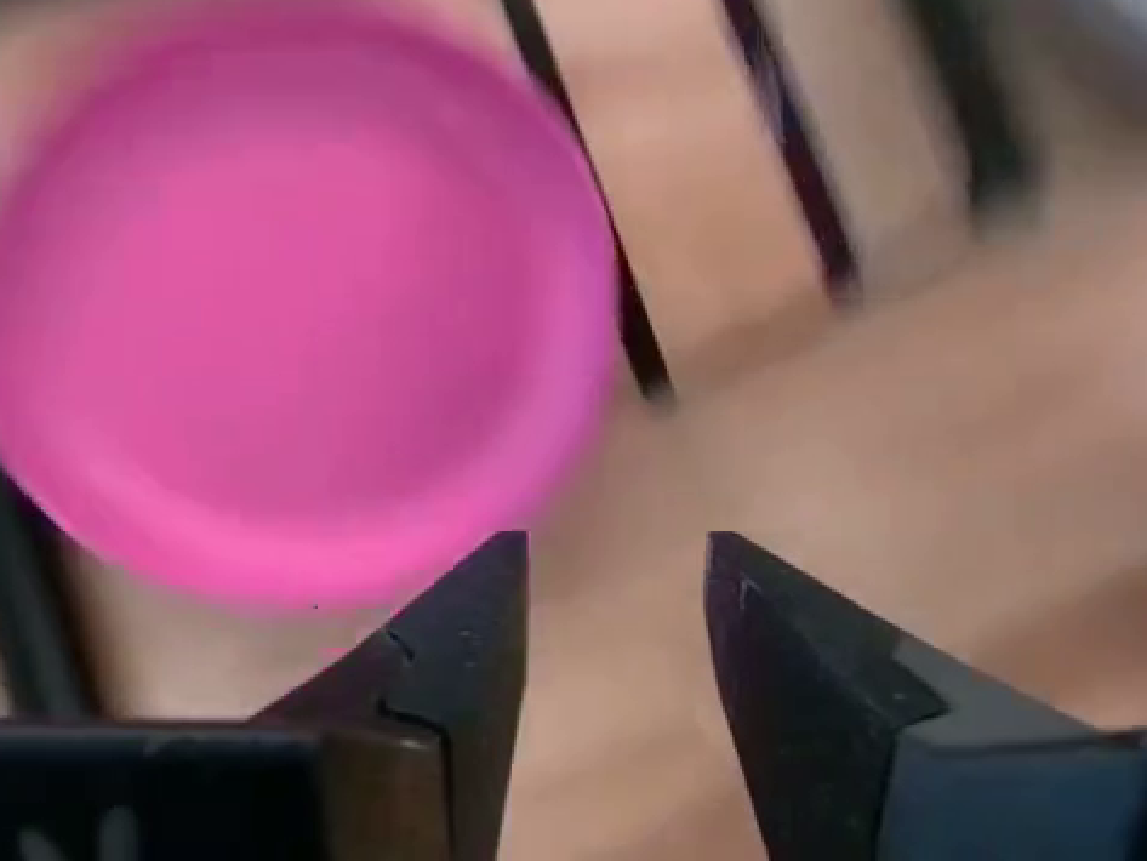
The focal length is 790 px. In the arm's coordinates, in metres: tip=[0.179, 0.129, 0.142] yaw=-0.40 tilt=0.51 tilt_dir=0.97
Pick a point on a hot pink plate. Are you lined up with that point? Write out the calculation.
Hot pink plate: pixel (272, 294)
Going straight down, the gripper lands at: (532, 558)
Gap right in the image: about -0.088 m
Gap up in the image: about 0.088 m
Image right, in the arm's axes = (cos(yaw), sin(yaw)) = (cos(-0.40), sin(-0.40)) = (0.921, -0.389)
Image up, in the arm's axes = (-sin(yaw), cos(yaw)) = (0.389, 0.921)
Move = gap right * image right + gap up * image up = -0.088 * (0.921, -0.389) + 0.088 * (0.389, 0.921) = (-0.047, 0.115) m
Goal = tip + move = (0.179, 0.129) + (-0.047, 0.115) = (0.132, 0.244) m
Distance to move = sqrt((-0.047)^2 + 0.115^2) = 0.124 m
Lined up (within 0.02 m)? 0.124 >= 0.02, so no
